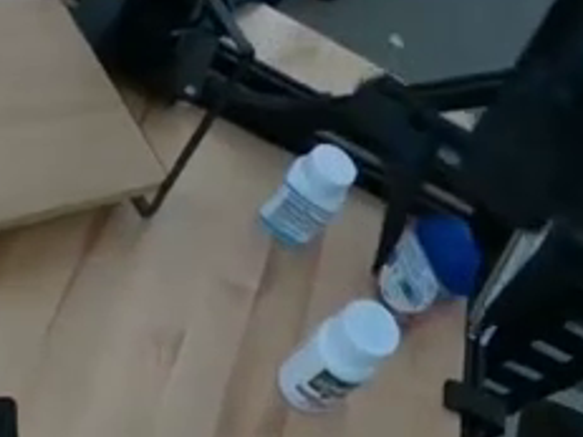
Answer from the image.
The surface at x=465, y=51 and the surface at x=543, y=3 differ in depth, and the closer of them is the surface at x=465, y=51.
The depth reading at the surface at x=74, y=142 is 59cm.
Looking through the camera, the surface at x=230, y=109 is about 74cm away.
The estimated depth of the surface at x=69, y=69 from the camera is 63cm.
